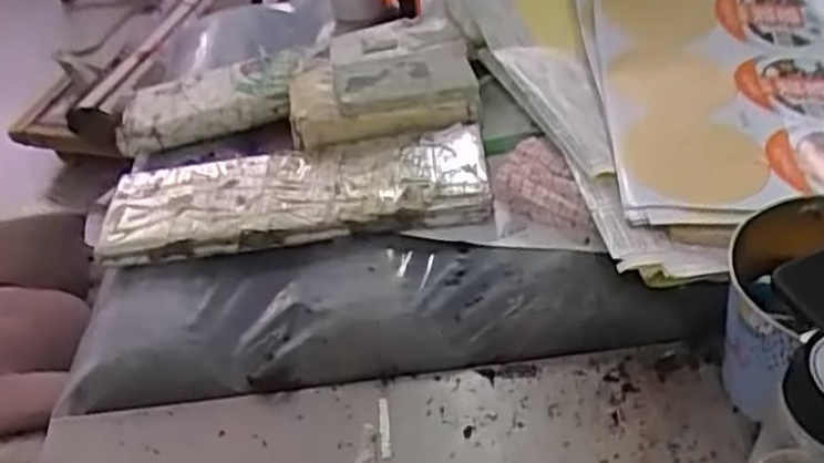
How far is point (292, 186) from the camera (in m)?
0.77
